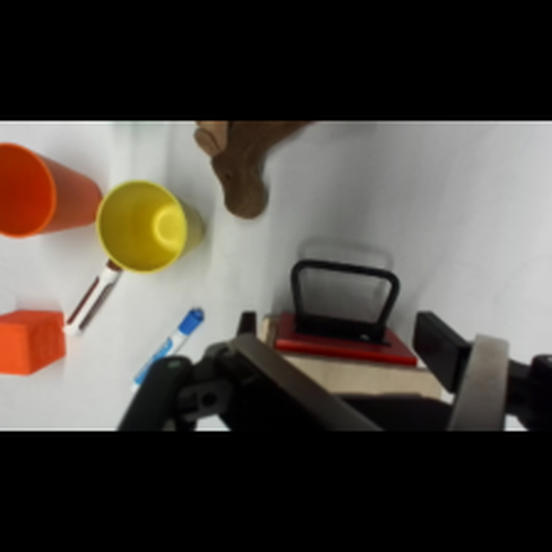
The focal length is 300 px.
Which side of the yellow cup at (141, 227), left or right, should a spoon go if it must sit between the yellow cup at (141, 227) and the orange block at (30, 341) in the picture?
Answer: left
Is the list [the orange cup at (38, 193), the yellow cup at (141, 227)] already sorted by image x from largest to smallest, with x growing rightward?
Answer: no
To centre the orange block at (30, 341), which direction would be productive to pan, right or left?
Answer: left
